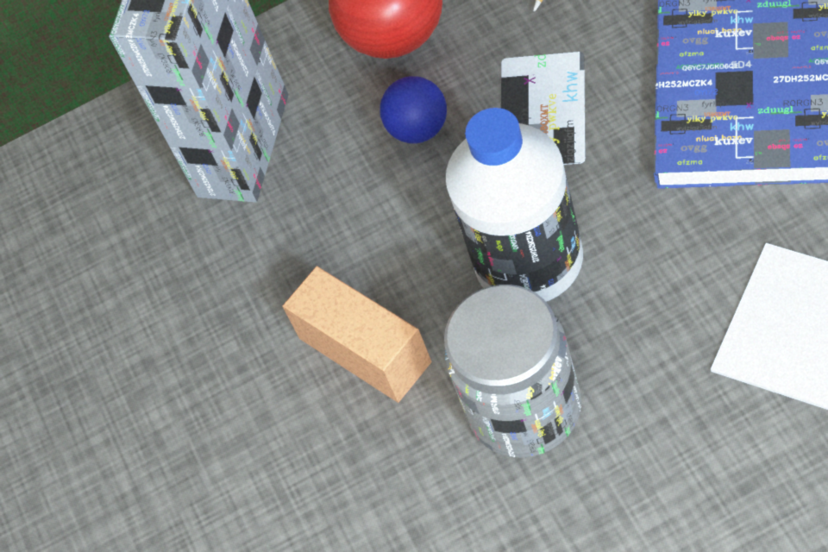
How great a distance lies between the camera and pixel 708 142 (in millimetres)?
1152

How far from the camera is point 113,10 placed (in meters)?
1.71

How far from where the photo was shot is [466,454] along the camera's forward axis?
110.0 centimetres

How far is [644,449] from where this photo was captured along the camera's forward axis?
1080mm

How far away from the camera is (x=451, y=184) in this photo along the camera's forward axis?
3.523 feet

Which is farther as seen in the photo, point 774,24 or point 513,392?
point 774,24

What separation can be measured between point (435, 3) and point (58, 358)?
0.33 m

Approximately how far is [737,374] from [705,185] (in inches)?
5.20

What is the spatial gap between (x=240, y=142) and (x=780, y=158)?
1.088 ft

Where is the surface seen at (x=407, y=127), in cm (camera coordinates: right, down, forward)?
(-0.4, -9.3, 118.7)

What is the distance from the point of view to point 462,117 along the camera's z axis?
122.0 centimetres

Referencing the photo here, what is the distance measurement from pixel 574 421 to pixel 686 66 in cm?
24.8

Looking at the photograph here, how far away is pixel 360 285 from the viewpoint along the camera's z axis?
3.844 feet

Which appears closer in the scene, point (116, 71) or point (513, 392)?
point (513, 392)

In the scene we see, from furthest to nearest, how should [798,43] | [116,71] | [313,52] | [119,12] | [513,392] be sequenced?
[116,71] > [313,52] > [798,43] > [119,12] > [513,392]

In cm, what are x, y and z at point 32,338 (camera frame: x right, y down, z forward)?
(-24.2, 4.0, 119.9)

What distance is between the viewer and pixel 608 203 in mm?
1166

